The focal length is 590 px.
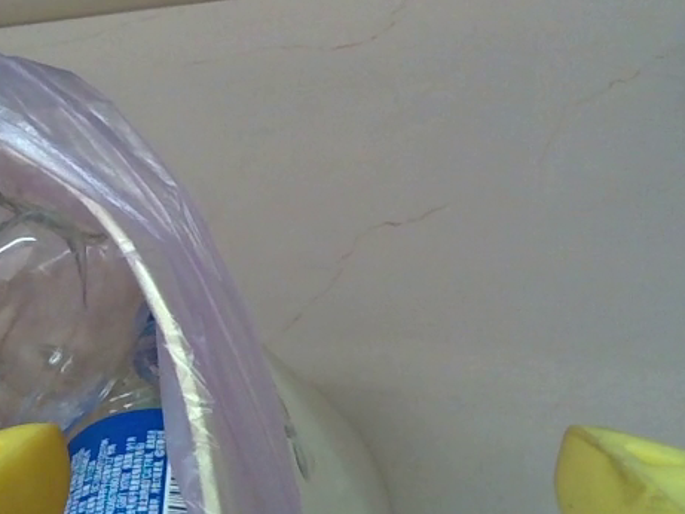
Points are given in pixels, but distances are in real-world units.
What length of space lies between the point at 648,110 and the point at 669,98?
16 millimetres

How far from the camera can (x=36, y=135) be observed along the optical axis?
12.5 cm

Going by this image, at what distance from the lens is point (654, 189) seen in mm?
397

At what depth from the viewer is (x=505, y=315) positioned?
1.284 ft

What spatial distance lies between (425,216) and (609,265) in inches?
4.90

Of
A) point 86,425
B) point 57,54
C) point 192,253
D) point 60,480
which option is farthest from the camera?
point 57,54

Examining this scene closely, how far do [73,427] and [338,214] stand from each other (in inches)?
12.22

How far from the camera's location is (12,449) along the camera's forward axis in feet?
0.259

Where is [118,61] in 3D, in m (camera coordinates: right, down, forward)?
(-0.219, -0.191, 0.553)

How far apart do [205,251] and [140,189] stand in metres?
0.019

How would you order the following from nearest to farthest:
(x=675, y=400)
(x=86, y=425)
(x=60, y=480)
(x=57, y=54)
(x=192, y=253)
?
(x=60, y=480) < (x=192, y=253) < (x=86, y=425) < (x=675, y=400) < (x=57, y=54)

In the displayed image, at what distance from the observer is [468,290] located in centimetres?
40.2

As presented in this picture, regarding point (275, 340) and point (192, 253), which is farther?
point (275, 340)

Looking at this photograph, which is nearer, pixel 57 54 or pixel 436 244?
pixel 436 244

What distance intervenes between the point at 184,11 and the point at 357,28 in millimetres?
181

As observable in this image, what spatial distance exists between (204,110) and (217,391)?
440 millimetres

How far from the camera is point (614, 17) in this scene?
446 mm

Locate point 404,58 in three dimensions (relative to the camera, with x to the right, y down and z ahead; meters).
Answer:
(0.051, -0.162, 0.477)

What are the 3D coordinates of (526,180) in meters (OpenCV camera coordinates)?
(0.129, -0.054, 0.419)

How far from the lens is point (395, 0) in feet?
1.637

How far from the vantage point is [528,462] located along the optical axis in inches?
14.11

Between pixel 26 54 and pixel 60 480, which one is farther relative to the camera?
pixel 26 54

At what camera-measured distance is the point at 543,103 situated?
0.436 m
